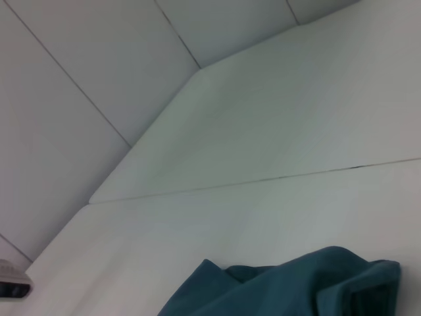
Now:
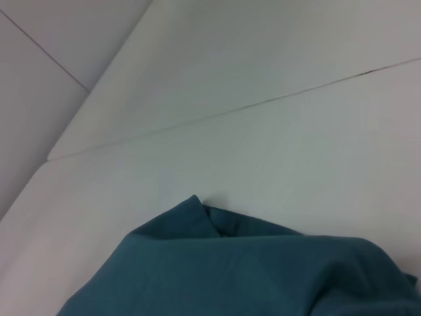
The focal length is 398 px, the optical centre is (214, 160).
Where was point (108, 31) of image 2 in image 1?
[153, 97]
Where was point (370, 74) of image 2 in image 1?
[358, 168]
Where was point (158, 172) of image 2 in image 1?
[186, 225]
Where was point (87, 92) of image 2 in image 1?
[129, 147]
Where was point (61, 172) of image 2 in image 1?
[101, 215]
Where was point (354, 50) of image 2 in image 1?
[350, 147]
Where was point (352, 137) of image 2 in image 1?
[339, 216]
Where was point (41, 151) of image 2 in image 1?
[84, 194]
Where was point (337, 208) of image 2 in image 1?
hidden
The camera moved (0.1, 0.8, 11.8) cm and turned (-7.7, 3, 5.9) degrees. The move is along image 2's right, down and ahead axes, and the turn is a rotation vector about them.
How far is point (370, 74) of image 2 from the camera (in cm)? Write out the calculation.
Same point in image 1: (358, 168)
Lens distortion: small
Without the rotation = (358, 168) rotated by (7.7, -3, -5.9) degrees = (333, 101)
Shift in x = 333 − 370 = -37 px
Pixels from centre = 333 − 214 = 119 px
Depth = (focal length × move right − pixels from centre × move ahead) / shift = (398 × 0.1 − 119 × 11.8) / (-37) = (39.8 − 1404.2) / (-37) = -1364.4 / (-37) = 36.9 cm
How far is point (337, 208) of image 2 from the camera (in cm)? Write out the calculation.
Same point in image 1: hidden, so can't triangulate
Estimated depth ≈ 30.4 cm
